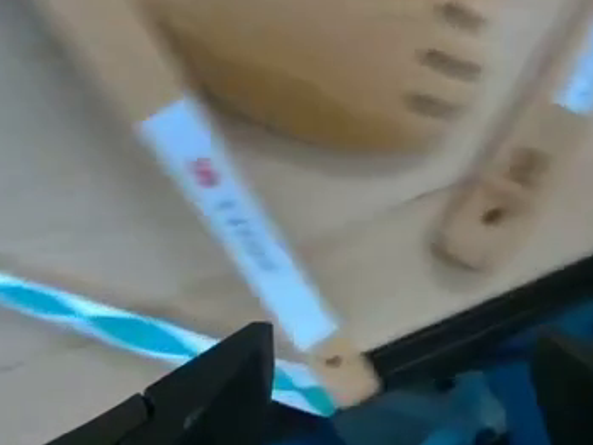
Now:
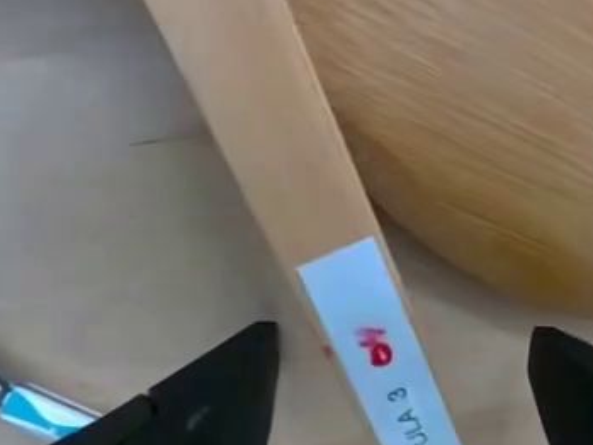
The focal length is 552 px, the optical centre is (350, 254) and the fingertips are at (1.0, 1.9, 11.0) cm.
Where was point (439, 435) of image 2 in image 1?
[265, 232]
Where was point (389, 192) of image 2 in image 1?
[207, 74]
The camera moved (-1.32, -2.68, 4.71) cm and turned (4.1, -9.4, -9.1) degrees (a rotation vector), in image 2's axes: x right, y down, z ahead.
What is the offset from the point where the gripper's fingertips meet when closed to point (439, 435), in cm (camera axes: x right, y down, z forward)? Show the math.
Match in image 1: (265, 232)
Lens distortion: small
Corrected for the turn = (265, 232) rotated by (-4.1, 9.4, 9.1) degrees = (357, 266)
Shift in y = 266 - 435 = -169 px
Pixels from centre = 266 - 254 = 12 px
Depth = (focal length × move down - pixels from centre × move ahead) / shift = (552 × (-2.68) - 12 × 4.71) / (-169) = (-1479.36 - 56.52) / (-169) = -1535.88 / (-169) = 9.1 cm
Right of the camera = (x - centre x) × depth / focal length = (439 - 350) × 9.1 / 552 = 1.5 cm
Down from the camera = (y - centre y) × depth / focal length = (435 - 254) × 9.1 / 552 = 3.0 cm
From the fingertips = (right, down, depth) - fingertips = (1.5, 3.0, 9.1) - (1.0, 1.9, 11.0) = (0.5, 1.1, -1.9) cm
Between the fingers? yes
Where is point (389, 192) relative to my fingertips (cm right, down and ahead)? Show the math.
Match in image 1: (207, 74)
Lens distortion: small
Corrected for the turn = (207, 74) rotated by (-4.1, 9.4, 9.1) degrees = (328, 108)
Shift in y = 108 - 192 = -84 px
Pixels from centre = 108 - 254 = -146 px
Depth = (focal length × move down - pixels from centre × move ahead) / shift = (552 × (-2.68) - (-146) × 4.71) / (-84) = (-1479.36 - (-687.66)) / (-84) = -791.7 / (-84) = 9.4 cm
Right of the camera = (x - centre x) × depth / focal length = (389 - 350) × 9.4 / 552 = 0.7 cm
Down from the camera = (y - centre y) × depth / focal length = (192 - 254) × 9.4 / 552 = -1.1 cm
From the fingertips = (right, down, depth) - fingertips = (0.7, -1.1, 9.4) - (1.0, 1.9, 11.0) = (-0.3, -3.0, -1.6) cm
Between the fingers? no
